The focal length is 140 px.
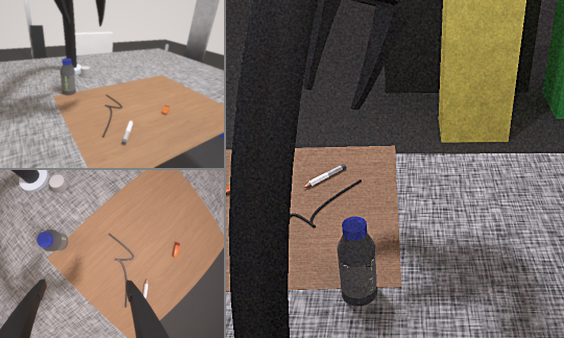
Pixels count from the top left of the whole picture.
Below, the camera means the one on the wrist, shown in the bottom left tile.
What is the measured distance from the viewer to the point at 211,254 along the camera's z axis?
42.0 centimetres

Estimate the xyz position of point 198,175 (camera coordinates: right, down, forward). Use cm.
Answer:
(31.6, -28.2, 40.6)

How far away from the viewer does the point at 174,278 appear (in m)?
0.41

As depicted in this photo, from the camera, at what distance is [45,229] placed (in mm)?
361

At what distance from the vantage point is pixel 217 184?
417mm

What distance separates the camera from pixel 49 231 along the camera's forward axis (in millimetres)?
273

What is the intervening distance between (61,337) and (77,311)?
0.11 metres

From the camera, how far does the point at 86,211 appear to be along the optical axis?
37.1cm

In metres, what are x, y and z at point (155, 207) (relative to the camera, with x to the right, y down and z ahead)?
(0.128, -0.134, 0.391)

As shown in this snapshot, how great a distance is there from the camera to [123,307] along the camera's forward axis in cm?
39.3

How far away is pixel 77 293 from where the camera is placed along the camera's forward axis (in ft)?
1.24

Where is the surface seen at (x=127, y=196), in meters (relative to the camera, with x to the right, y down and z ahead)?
(0.046, -0.159, 0.381)

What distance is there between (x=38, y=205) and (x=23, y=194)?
0.228ft

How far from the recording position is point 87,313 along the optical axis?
0.38 m
